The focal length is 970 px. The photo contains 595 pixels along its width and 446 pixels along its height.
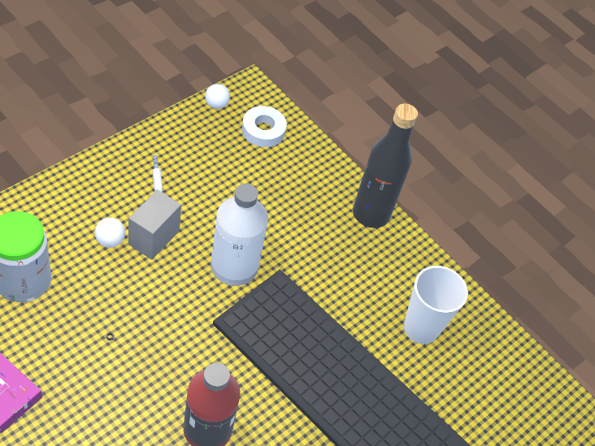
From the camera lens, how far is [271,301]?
1357 millimetres

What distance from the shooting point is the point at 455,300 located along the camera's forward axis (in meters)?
1.332

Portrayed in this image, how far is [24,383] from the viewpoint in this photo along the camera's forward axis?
123.0cm

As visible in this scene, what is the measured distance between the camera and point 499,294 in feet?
7.557

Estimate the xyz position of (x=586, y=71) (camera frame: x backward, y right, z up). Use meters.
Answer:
(-2.795, 0.828, 0.436)

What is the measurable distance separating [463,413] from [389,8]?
5.746ft

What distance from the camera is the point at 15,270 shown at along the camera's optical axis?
4.096 feet

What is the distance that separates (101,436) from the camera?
1227 millimetres

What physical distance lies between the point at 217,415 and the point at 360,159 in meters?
1.414

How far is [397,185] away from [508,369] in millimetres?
302

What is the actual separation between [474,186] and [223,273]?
1261 mm

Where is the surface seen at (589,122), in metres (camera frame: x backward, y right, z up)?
(-2.677, 0.802, 0.277)

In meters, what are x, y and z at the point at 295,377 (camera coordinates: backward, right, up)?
(-1.295, -0.003, -0.206)

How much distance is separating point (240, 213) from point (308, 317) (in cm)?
18.9

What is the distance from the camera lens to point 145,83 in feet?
8.296

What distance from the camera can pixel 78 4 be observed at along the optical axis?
2660 millimetres

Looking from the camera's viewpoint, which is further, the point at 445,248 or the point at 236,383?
the point at 445,248

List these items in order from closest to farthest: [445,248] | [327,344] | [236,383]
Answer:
[236,383] < [327,344] < [445,248]

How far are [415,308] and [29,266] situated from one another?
0.511 m

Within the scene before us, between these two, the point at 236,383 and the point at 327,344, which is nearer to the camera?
the point at 236,383

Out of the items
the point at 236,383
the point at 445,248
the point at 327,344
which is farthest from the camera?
the point at 445,248

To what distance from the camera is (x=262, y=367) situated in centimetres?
130.0
